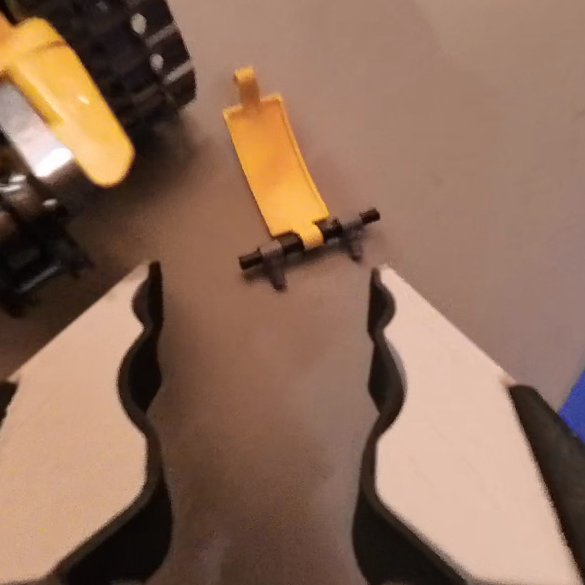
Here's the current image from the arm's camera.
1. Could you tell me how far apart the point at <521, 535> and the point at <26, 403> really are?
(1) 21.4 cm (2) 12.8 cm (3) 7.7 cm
3
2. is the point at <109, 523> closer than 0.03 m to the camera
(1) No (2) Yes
1
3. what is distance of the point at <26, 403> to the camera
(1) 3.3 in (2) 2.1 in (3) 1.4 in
1
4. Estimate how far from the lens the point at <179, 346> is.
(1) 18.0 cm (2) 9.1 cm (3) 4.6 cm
1
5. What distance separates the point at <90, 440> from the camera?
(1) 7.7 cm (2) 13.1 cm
1
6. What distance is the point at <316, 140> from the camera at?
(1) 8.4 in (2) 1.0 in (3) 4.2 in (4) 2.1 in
1
